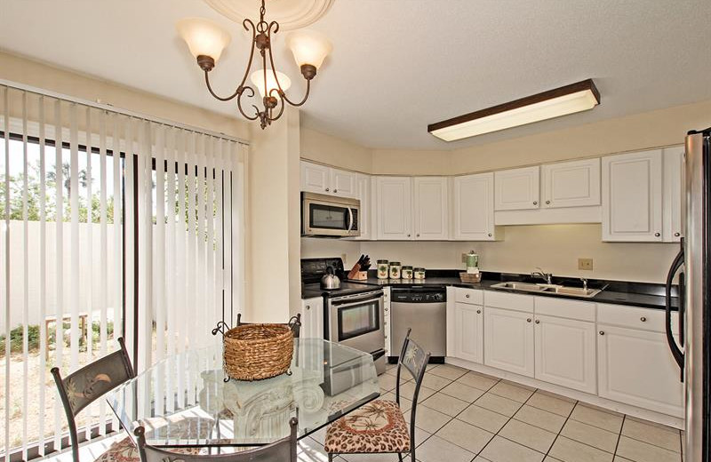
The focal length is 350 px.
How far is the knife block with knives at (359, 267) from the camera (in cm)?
407.4
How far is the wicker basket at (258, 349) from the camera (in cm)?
158.9
